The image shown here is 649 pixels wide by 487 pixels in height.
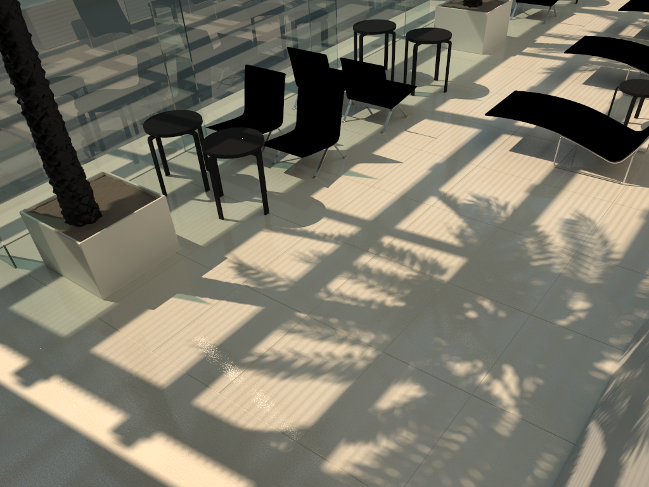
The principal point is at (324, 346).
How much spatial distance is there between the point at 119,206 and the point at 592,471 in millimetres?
4648

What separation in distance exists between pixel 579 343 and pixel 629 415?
67.9 inches

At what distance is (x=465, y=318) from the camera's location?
16.1 ft

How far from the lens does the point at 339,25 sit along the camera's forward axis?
9028 millimetres

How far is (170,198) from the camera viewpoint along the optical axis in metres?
6.67

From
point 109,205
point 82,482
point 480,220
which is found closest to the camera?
point 82,482

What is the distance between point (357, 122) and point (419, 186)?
2.04m

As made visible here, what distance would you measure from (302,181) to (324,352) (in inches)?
118

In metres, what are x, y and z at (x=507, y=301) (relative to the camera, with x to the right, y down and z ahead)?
(1.67, -0.41, 5.05)

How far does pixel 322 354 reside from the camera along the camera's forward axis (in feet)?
15.4

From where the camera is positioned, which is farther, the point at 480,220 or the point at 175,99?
the point at 175,99

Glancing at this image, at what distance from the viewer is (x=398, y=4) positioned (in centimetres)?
1007

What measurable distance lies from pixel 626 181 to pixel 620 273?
1.86 meters

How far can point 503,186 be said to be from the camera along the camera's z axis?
6.50 metres

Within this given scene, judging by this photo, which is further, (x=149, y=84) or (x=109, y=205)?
(x=149, y=84)

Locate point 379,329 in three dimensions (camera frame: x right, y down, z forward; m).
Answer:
(0.48, -0.15, 4.87)

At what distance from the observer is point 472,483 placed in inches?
147

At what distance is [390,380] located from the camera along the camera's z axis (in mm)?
4438

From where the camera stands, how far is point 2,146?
223 inches

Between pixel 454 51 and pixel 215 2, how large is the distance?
486 centimetres

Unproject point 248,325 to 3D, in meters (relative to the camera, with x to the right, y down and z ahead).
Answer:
(-0.68, -0.19, 4.98)

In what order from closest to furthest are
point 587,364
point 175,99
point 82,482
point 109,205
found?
point 82,482
point 587,364
point 109,205
point 175,99

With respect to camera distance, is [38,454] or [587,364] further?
[587,364]
